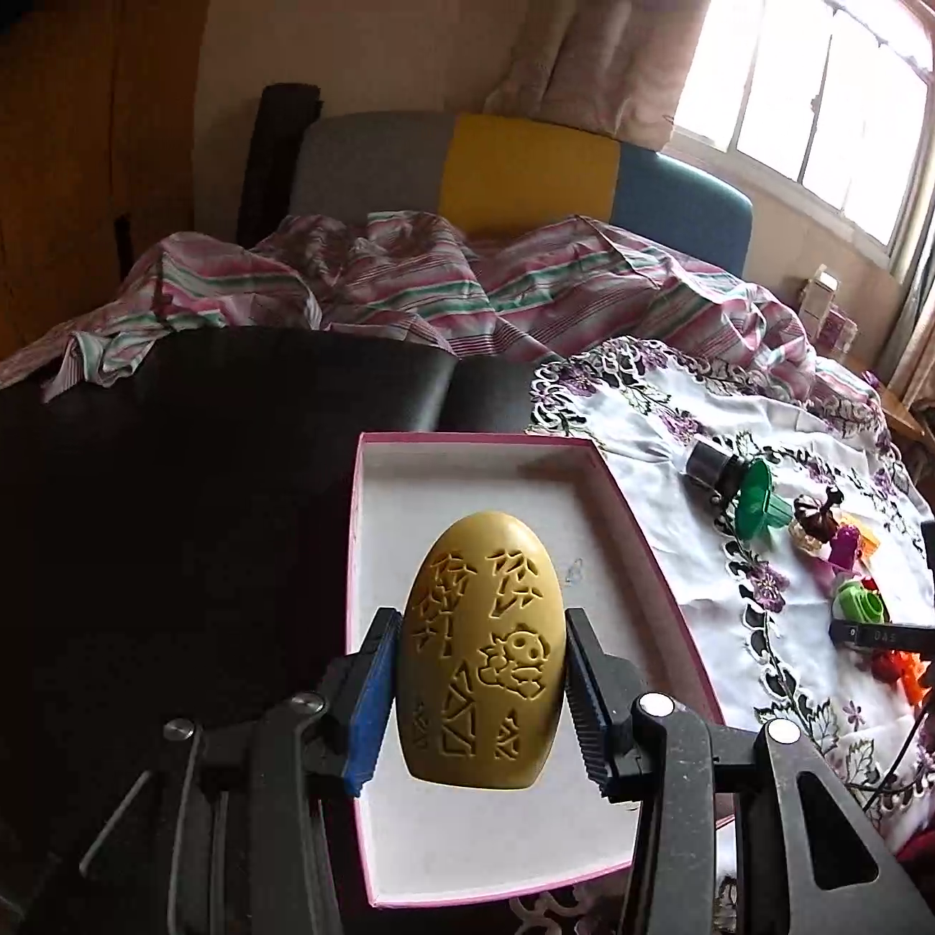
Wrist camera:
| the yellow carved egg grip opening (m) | 0.04 |
